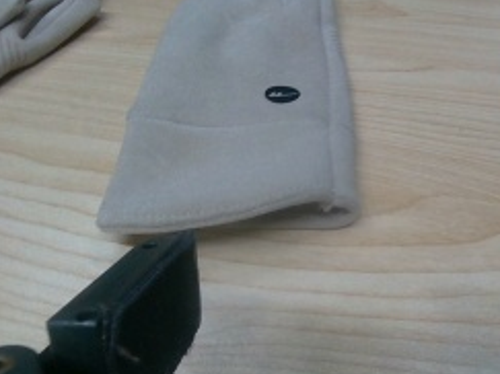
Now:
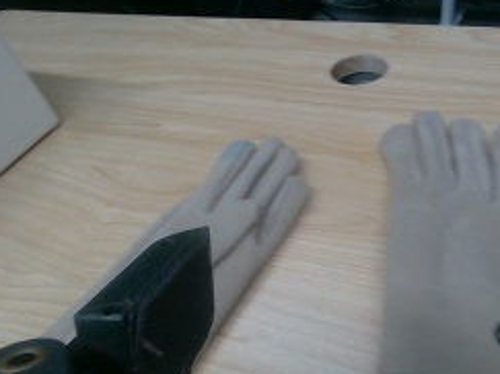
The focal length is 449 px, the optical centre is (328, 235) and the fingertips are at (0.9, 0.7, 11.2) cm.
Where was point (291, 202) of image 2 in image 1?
[74, 10]
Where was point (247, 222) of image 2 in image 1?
[7, 8]
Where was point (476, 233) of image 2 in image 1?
[264, 27]
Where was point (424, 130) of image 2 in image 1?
out of view
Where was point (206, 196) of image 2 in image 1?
out of view
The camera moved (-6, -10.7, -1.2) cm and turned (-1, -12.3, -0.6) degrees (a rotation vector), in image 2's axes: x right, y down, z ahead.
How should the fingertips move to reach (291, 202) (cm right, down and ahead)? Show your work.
Match in image 1: (74, 10)
Lens distortion: small
With the camera's turn undone = (74, 10) rotated by (1, 12.3, 0.6) degrees = (190, 19)
Disparity in y = 19 - 202 = -183 px
Pixels from centre = 19 - 235 = -216 px
Depth = (focal length * move down - pixels from centre * move ahead) / disparity = (449 * (-10.7) - (-216) * (-1.2)) / (-183) = (-4804.3 - 259.2) / (-183) = -5063.5 / (-183) = 27.7 cm
Right of the camera = (x - centre x) * depth / focal length = (291 - 328) * 27.7 / 449 = -2.3 cm
Down from the camera = (y - centre y) * depth / focal length = (202 - 235) * 27.7 / 449 = -2.0 cm
From the fingertips = (right, down, depth) - fingertips = (-2.3, -2.0, 27.7) - (0.9, 0.7, 11.2) = (-3.2, -2.7, 16.5) cm
Between the fingers? no
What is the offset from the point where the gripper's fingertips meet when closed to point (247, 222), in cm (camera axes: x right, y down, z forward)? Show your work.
Match in image 1: (7, 8)
Lens distortion: small
With the camera's turn undone = (7, 8) rotated by (1, 12.3, 0.6) degrees = (135, 22)
Disparity in y = 22 - 222 = -200 px
Pixels from centre = 22 - 235 = -213 px
Depth = (focal length * move down - pixels from centre * move ahead) / disparity = (449 * (-10.7) - (-213) * (-1.2)) / (-200) = (-4804.3 - 255.6) / (-200) = -5059.9 / (-200) = 25.3 cm
Right of the camera = (x - centre x) * depth / focal length = (247 - 328) * 25.3 / 449 = -4.6 cm
Down from the camera = (y - centre y) * depth / focal length = (222 - 235) * 25.3 / 449 = -0.7 cm
From the fingertips = (right, down, depth) - fingertips = (-4.6, -0.7, 25.3) - (0.9, 0.7, 11.2) = (-5.5, -1.4, 14.1) cm
Between the fingers? no
